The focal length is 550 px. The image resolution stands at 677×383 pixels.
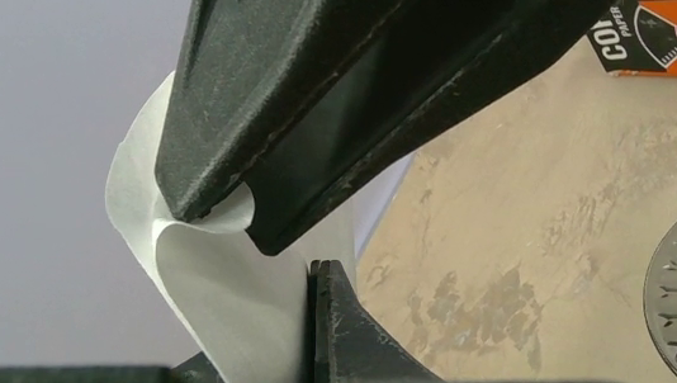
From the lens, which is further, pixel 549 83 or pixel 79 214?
pixel 549 83

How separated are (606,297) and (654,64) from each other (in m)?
0.259

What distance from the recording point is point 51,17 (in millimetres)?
586

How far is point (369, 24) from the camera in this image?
2.90 inches

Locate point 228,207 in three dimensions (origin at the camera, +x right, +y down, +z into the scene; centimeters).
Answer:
(-1.7, 0.2, 8.6)

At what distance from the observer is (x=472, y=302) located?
583mm

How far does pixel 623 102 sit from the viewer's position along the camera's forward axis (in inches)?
23.11

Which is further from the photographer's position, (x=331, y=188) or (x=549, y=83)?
(x=549, y=83)

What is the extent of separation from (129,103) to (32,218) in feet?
0.538

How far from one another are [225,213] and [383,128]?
0.030 m

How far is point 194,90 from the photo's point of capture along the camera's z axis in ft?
0.272

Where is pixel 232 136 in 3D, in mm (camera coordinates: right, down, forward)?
(-15, -8, 76)

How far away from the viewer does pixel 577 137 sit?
60.6 centimetres

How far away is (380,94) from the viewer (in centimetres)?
9.4

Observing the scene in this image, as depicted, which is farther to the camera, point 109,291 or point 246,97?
point 109,291

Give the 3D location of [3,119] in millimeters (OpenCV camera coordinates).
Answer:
(-350, -75, 569)

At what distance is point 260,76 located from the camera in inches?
2.99

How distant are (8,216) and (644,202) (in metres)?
0.638

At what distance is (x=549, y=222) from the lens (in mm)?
567

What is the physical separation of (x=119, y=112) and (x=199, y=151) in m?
0.604

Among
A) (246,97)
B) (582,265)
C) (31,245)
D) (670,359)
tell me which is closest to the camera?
(246,97)

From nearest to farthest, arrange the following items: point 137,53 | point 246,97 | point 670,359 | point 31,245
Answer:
point 246,97 → point 670,359 → point 31,245 → point 137,53

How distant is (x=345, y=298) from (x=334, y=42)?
0.061 m
